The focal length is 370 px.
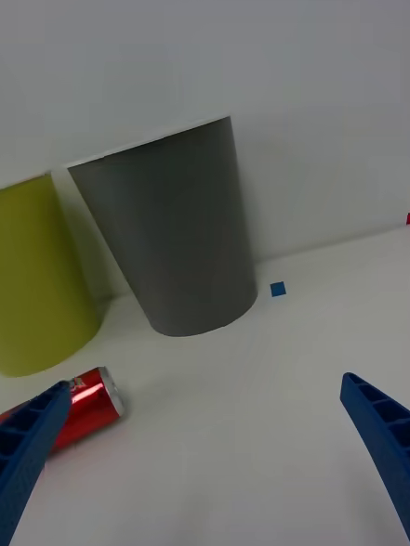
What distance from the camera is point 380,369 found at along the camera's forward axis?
311mm

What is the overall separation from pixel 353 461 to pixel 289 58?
45.7 centimetres

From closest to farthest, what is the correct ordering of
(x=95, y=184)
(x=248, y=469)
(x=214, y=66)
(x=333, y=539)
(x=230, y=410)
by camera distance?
(x=333, y=539), (x=248, y=469), (x=230, y=410), (x=95, y=184), (x=214, y=66)

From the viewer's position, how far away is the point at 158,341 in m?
0.459

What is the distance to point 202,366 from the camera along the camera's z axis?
0.386m

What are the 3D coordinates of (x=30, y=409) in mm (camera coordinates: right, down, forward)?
(-64, 50, 132)

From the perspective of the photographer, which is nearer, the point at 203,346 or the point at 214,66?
the point at 203,346

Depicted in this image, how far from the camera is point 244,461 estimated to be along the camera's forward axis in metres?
0.266

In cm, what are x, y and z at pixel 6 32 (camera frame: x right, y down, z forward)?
(-24.5, -29.9, 45.7)

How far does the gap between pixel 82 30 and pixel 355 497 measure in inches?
21.84

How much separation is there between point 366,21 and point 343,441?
1.556ft

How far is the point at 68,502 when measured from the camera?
276 millimetres

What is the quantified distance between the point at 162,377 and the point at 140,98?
0.360m

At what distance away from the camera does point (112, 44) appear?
45.9 cm

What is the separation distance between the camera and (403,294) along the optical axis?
15.79 inches

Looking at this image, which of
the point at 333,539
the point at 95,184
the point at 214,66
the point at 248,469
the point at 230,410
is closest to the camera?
the point at 333,539

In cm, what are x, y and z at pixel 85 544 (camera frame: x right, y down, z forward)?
(-8.1, 18.5, 24.2)

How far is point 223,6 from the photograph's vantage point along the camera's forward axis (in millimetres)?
440

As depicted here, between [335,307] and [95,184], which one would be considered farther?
[335,307]

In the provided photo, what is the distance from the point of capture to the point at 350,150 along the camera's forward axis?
511 millimetres

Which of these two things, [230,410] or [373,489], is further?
[230,410]

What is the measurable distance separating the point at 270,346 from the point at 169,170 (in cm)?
20.7

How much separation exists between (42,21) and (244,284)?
40.8cm
